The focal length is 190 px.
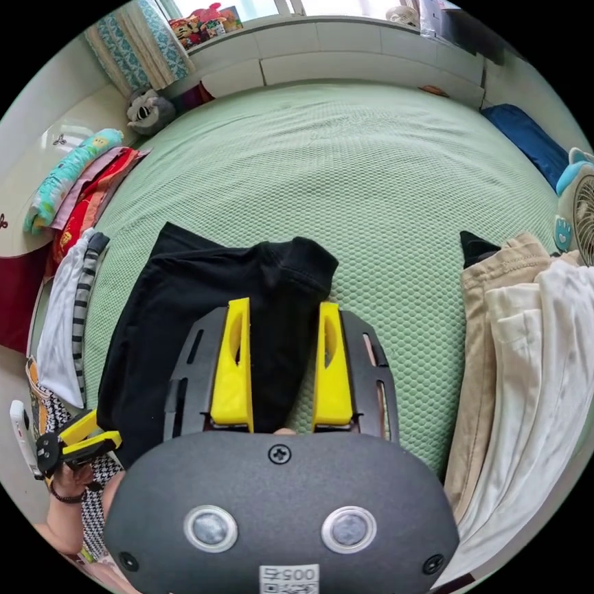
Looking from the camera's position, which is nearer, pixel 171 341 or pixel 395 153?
pixel 171 341

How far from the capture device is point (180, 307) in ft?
0.654

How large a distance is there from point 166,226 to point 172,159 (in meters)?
0.373

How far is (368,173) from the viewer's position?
242 mm

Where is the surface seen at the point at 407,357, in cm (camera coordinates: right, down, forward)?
(10.0, 5.2, 15.1)

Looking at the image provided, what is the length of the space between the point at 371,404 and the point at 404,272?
0.157 m

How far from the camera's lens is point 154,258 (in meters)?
0.222

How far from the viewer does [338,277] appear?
189 mm

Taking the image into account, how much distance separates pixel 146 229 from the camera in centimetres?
28.8

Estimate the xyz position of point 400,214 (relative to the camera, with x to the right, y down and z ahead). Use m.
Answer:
(0.128, -0.102, 0.207)

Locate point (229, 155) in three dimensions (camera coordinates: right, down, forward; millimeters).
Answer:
(-141, -306, 335)

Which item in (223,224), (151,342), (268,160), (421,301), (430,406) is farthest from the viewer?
(268,160)

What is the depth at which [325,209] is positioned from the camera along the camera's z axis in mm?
227

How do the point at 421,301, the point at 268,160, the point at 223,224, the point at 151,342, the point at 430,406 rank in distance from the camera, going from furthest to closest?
the point at 268,160
the point at 223,224
the point at 151,342
the point at 421,301
the point at 430,406

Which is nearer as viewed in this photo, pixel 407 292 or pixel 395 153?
pixel 407 292

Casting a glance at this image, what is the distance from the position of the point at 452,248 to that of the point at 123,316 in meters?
0.440

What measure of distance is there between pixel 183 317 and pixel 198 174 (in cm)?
31.7

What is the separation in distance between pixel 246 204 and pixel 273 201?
39 millimetres

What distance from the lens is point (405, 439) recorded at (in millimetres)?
125

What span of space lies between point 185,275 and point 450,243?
325mm

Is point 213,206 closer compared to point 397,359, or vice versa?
point 397,359

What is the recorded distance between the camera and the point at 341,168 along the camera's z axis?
9.94 inches

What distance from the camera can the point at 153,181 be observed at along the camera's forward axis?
1.261 feet
